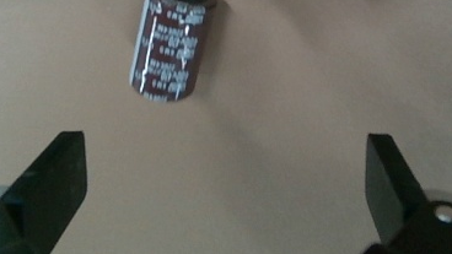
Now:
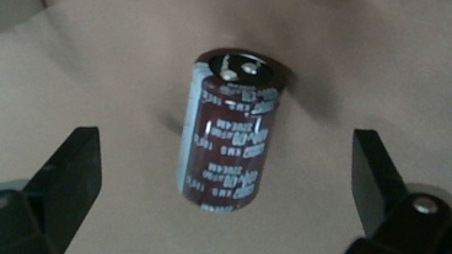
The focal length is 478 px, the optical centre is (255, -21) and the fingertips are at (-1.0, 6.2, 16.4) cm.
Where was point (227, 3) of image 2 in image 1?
out of view
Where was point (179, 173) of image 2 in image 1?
[131, 71]
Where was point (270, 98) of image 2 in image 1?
[199, 13]
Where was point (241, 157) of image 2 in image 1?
[175, 57]
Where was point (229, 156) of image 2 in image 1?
[165, 55]
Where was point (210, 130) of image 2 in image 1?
[153, 34]
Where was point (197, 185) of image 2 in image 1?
[141, 78]
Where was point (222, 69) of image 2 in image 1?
out of view
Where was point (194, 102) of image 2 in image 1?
[144, 13]
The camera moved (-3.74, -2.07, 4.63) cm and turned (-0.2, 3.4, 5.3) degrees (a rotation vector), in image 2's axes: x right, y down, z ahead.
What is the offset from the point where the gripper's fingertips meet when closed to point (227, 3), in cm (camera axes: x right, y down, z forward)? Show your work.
In image 1: out of view, so can't triangulate
Depth: about 16.6 cm
Right of the camera = (x - centre x) * depth / focal length = (227 - 255) * 16.6 / 478 = -1.0 cm
Down from the camera = (y - centre y) * depth / focal length = (3 - (-21)) * 16.6 / 478 = 0.8 cm
From the fingertips = (right, down, depth) - fingertips = (-1.0, 0.8, 16.6) - (-1.0, 6.2, 16.4) = (0.0, -5.4, 0.2) cm
Would the fingertips close on that exact spot? no
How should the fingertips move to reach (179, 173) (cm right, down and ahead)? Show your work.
In image 1: (131, 71)
Lens distortion: small
With the camera's turn undone = (131, 71) rotated by (0.2, -3.4, -5.3) degrees = (110, 83)
Parallax in y = 83 - 173 = -90 px
Pixels from centre = 83 - (-21) = 104 px
Depth = (focal length * move down - pixels from centre * move ahead) / parallax = (478 * (-2.07) - 104 * 4.63) / (-90) = (-989.46 - 481.52) / (-90) = -1470.98 / (-90) = 16.3 cm
Right of the camera = (x - centre x) * depth / focal length = (179 - 255) * 16.3 / 478 = -2.6 cm
Down from the camera = (y - centre y) * depth / focal length = (173 - (-21)) * 16.3 / 478 = 6.6 cm
From the fingertips = (right, down, depth) - fingertips = (-2.6, 6.6, 16.3) - (-1.0, 6.2, 16.4) = (-1.6, 0.4, -0.1) cm
Would the fingertips close on that exact spot? yes
